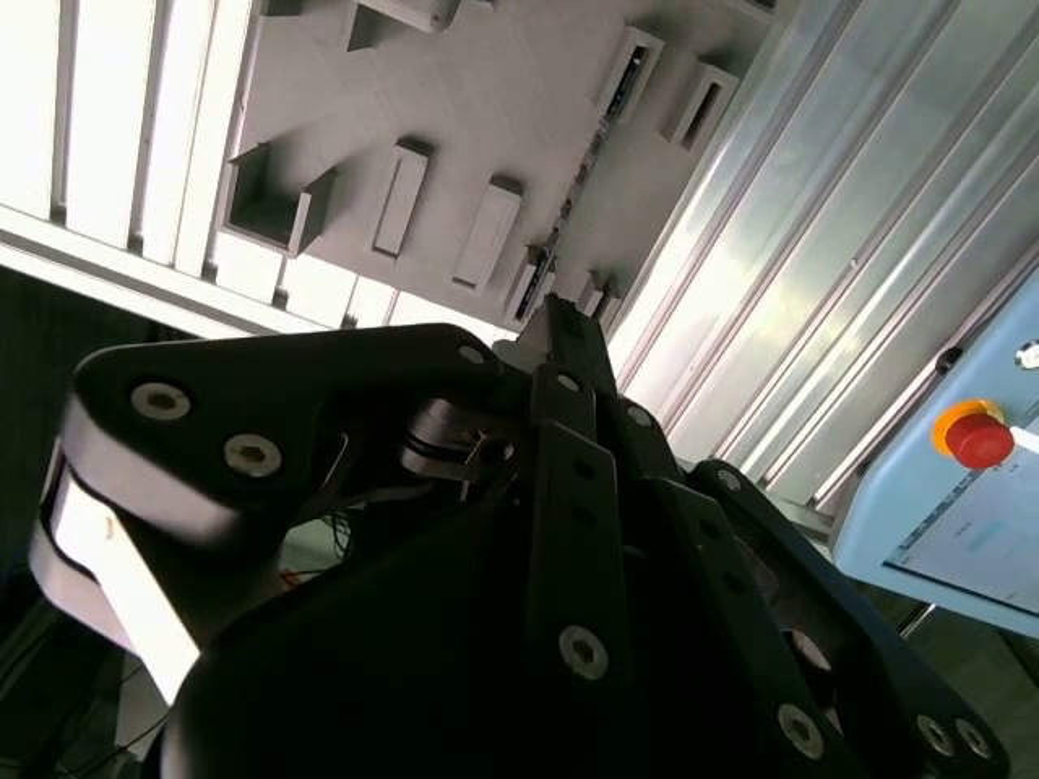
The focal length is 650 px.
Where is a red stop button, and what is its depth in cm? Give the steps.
Position in the image: (979, 438)
Opposite edges: (958, 420), (999, 461)
Apparent size = √((999 - 958)² + (461 - 420)²) = 58 px
Actual size ≈ 2.9 cm
Distance = focal length × actual size / apparent size = 650 × 2.9 / 58 = 32.5 cm
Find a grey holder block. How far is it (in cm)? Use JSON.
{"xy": [283, 223], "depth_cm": 31.2}
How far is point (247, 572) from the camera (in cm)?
7.6
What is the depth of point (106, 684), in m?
1.881
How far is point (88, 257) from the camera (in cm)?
34.7
